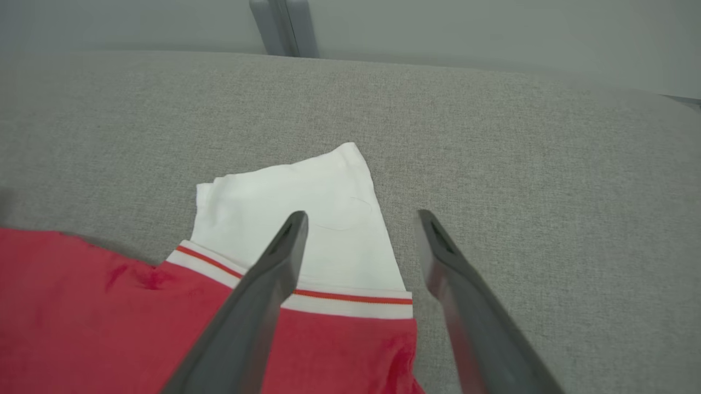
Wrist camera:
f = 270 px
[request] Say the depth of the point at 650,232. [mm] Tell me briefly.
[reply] Maybe 195 mm.
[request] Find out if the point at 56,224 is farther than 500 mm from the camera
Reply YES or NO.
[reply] NO
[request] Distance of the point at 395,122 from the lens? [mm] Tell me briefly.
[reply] Roughly 230 mm from the viewpoint.
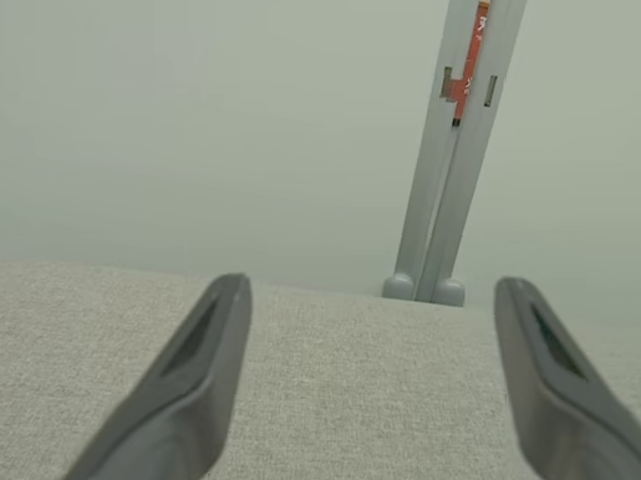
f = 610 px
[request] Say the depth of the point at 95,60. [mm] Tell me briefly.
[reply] Maybe 670 mm.
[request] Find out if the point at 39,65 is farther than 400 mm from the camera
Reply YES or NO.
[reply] YES
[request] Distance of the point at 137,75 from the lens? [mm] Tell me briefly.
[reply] Roughly 677 mm from the viewpoint.
